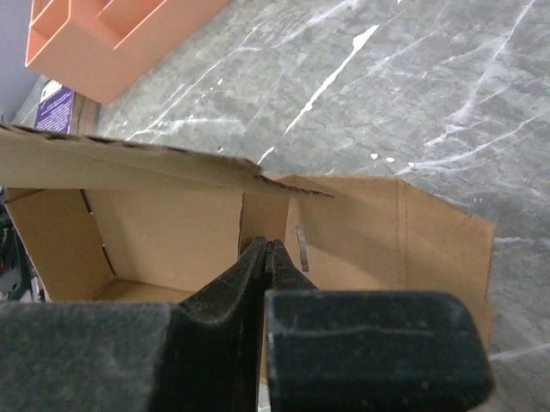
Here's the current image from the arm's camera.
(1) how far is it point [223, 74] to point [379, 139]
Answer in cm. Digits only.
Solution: 17
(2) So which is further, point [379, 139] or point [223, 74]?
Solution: point [223, 74]
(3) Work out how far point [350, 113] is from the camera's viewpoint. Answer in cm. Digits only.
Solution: 23
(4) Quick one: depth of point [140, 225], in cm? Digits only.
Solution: 24
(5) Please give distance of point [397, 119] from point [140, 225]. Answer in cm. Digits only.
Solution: 19
